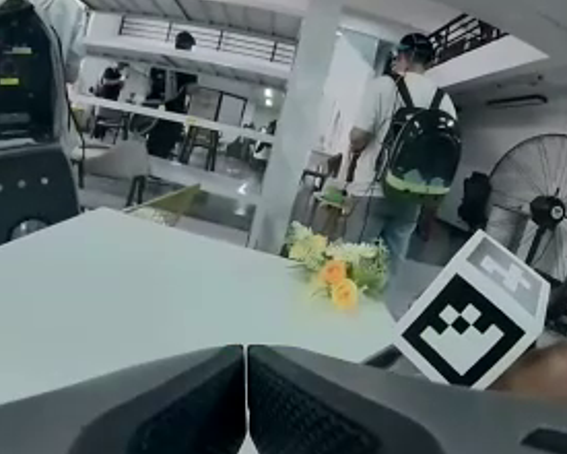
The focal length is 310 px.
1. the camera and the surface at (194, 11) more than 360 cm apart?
No
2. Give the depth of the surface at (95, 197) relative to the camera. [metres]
The camera is separated from the surface at (95, 197) by 1.727 m.
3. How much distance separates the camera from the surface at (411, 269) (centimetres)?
The distance between the lens and the surface at (411, 269) is 289.6 cm.
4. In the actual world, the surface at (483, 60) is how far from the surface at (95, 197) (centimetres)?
Going straight from the surface at (483, 60) to the surface at (95, 197) covers 473.4 cm.
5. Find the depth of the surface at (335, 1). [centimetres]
From the lens, the surface at (335, 1) is about 208.2 cm away.
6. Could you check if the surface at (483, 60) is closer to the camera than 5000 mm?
Yes
